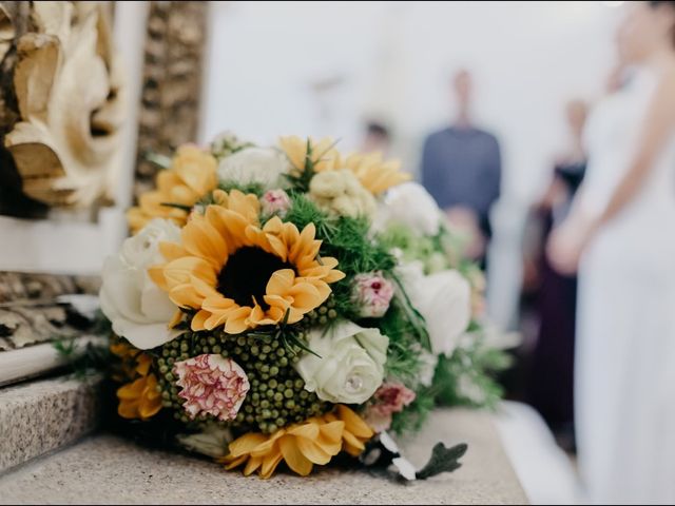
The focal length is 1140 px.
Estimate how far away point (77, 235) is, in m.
0.967
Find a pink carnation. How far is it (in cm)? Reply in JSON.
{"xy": [211, 386], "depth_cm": 73.2}
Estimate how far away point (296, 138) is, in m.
0.856
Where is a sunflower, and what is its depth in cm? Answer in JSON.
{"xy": [244, 268], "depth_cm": 75.8}
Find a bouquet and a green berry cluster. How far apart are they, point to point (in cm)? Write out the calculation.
Bouquet: pixel (293, 308), depth ≈ 72.6 cm
Green berry cluster: pixel (261, 371), depth ≈ 73.8 cm
Difference across the image ≈ 4.7 cm
Depth difference = 73.8 - 72.6 = 1.2 cm
Total distance = sqrt(difference across the image^2 + depth difference^2) = sqrt(4.7^2 + 1.2^2) = 4.9 cm
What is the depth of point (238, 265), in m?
0.759
